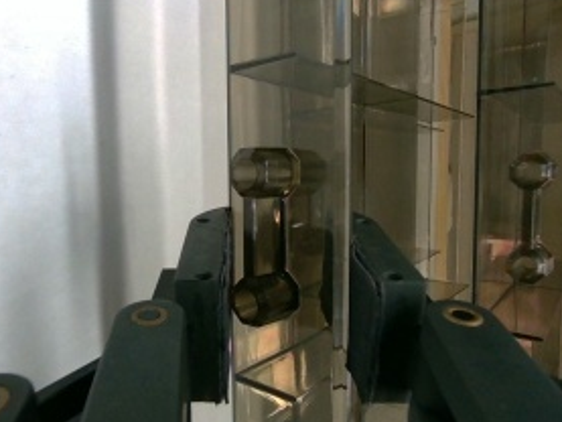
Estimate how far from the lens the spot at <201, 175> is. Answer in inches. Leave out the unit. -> 5.7
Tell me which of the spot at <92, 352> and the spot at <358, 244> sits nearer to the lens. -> spot at <358, 244>
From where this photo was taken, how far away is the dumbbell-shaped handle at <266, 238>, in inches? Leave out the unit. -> 3.8
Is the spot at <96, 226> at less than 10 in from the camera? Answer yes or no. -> yes
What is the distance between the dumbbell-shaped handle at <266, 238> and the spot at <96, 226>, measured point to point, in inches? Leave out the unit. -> 1.9
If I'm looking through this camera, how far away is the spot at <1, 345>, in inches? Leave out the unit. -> 3.7
